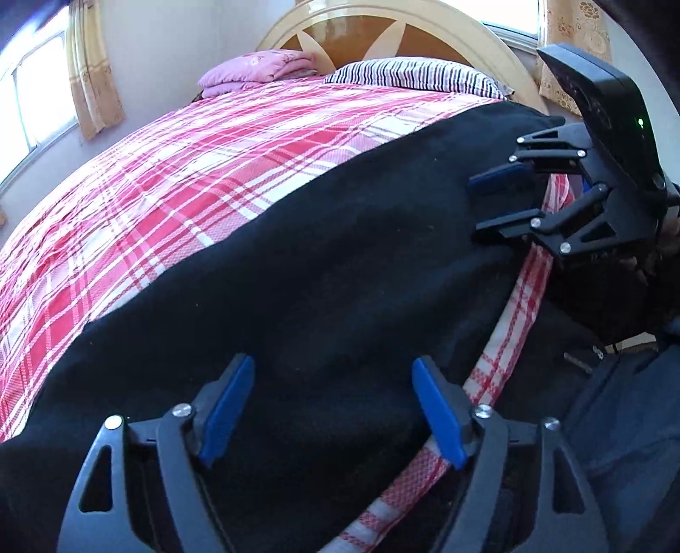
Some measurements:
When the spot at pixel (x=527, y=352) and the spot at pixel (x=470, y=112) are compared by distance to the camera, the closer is the spot at pixel (x=527, y=352).
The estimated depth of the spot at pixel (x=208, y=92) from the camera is 39.6 inches.
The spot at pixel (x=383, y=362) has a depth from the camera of 4.3 inches.
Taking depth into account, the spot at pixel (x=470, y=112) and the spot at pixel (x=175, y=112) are 50.1 inches apart.
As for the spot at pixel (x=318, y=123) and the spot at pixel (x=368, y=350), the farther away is the spot at pixel (x=318, y=123).
